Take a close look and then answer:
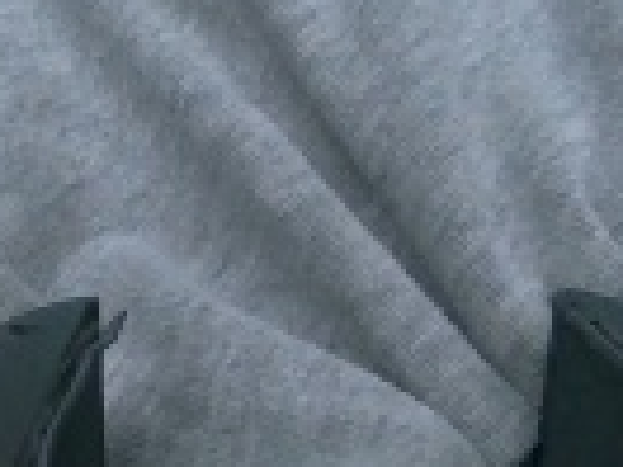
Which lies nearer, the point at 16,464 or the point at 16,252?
the point at 16,464

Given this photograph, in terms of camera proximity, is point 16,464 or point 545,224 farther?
point 545,224

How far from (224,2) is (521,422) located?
0.222ft

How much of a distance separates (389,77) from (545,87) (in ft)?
0.06

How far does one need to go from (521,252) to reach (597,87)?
0.090 ft

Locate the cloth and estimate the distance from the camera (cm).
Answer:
(356, 441), 9.1 cm

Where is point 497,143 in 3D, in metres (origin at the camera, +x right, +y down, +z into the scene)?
(0.020, -0.009, 0.115)

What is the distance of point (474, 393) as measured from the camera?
98mm

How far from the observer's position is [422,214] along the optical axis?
0.360 ft

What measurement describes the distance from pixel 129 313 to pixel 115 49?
1.62 inches

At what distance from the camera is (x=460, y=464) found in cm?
9.1

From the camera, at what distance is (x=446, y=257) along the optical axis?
0.11m

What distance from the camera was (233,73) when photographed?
0.419ft

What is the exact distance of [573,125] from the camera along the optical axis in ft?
0.38

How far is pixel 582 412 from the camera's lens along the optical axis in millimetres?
90

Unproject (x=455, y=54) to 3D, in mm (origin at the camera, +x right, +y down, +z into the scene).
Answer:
(16, -20, 122)

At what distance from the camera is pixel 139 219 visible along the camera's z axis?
0.11 meters

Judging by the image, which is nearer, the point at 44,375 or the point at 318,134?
the point at 44,375
